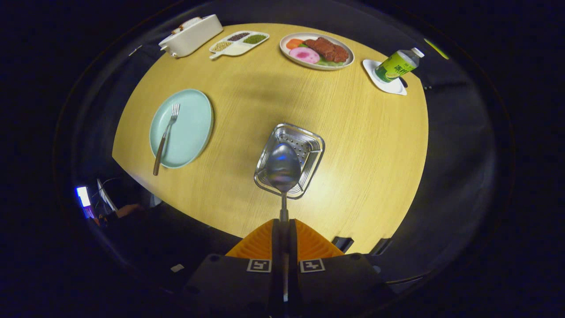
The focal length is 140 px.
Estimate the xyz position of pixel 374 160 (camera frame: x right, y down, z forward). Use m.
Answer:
(0.195, -0.012, 0.278)

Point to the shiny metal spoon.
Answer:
(283, 170)

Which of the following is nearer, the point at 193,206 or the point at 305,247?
the point at 305,247

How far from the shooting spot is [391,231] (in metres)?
0.28

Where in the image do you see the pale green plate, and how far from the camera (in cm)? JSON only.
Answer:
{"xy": [193, 119], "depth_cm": 26.8}

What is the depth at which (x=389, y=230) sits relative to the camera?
0.913 feet

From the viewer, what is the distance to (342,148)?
0.910 ft

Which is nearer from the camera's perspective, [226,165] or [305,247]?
[305,247]

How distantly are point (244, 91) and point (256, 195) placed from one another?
0.852 feet

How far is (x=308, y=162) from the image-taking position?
27.0 centimetres

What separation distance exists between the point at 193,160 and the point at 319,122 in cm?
28.7

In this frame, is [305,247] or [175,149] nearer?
[305,247]

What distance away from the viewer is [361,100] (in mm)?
277

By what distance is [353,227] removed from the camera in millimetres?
278

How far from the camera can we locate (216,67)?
27.0cm

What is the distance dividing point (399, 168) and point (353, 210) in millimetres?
169

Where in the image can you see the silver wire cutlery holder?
[309, 147]

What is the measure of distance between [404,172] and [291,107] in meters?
0.33

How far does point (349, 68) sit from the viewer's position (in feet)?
0.90

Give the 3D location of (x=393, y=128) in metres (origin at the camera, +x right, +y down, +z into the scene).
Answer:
(0.267, -0.104, 0.279)

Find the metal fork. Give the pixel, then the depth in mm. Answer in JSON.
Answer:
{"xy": [166, 137], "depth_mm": 266}
